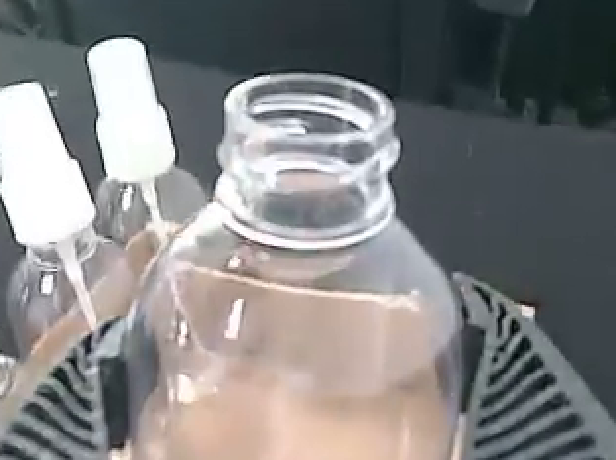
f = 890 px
Along the camera's viewing axis, the surface at (587,158) is 434 millimeters out.
When the surface at (282,240) and the surface at (32,203) are compared by camera distance, the farther is the surface at (32,203).
The depth of the surface at (130,230) is 289 millimeters.
The surface at (134,209) is at a depth of 290 millimeters.
